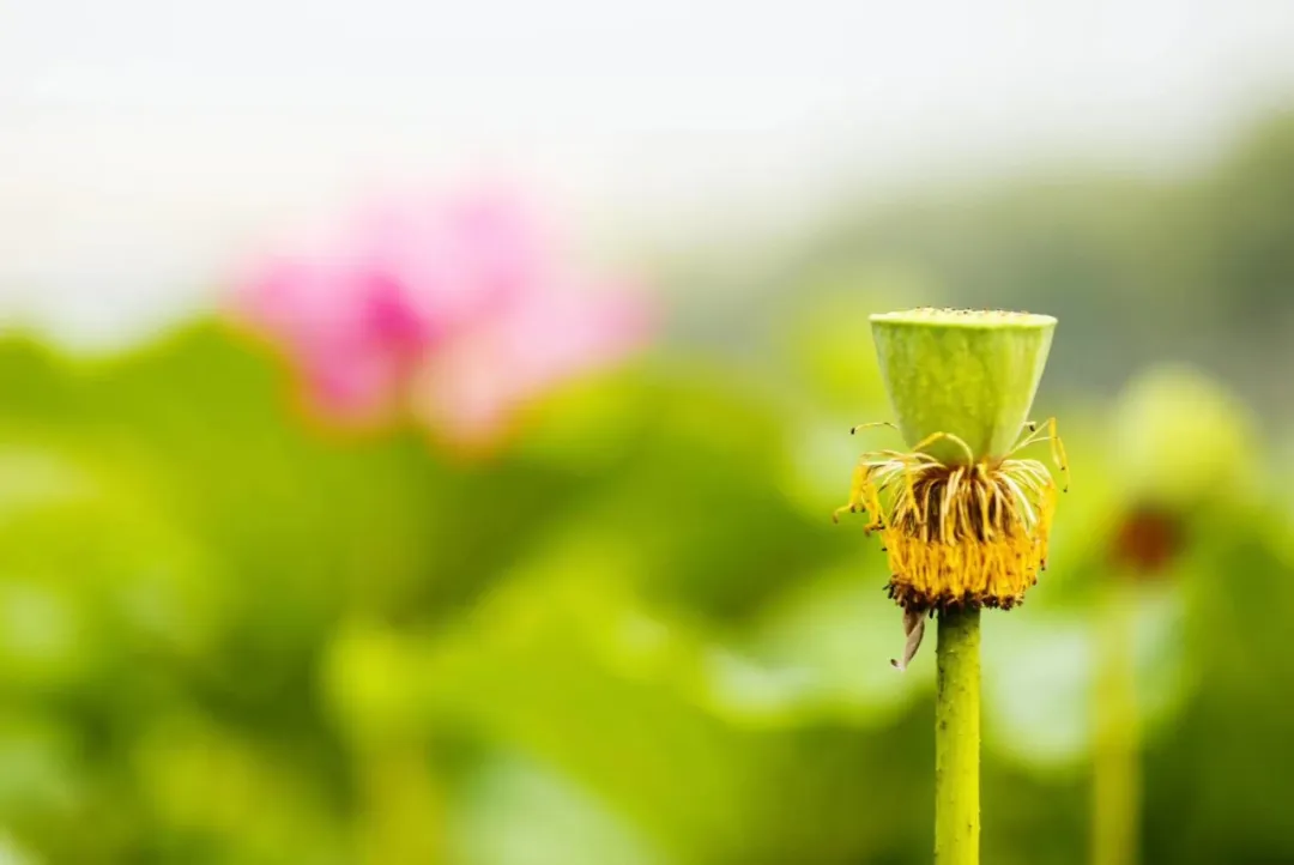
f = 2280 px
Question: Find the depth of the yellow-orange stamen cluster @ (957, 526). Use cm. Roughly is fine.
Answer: 50 cm

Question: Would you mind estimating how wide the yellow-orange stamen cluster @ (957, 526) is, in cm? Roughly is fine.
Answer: 4 cm

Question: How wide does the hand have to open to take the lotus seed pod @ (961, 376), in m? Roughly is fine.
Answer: 0.03 m

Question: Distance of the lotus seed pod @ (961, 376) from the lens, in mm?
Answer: 484 mm

